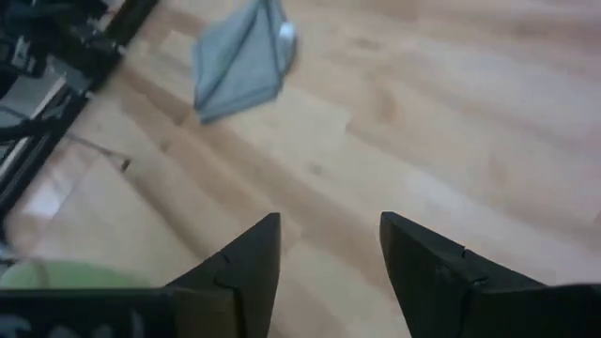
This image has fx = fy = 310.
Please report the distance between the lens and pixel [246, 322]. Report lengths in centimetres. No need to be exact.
Maybe 7 cm.

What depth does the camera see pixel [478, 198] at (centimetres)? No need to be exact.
The depth is 26 cm.

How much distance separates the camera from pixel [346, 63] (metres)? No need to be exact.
That's 0.36 m.

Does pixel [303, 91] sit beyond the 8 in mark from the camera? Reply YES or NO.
YES

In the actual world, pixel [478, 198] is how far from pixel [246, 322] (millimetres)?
Close to 250 mm.

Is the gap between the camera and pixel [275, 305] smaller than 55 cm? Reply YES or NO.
YES

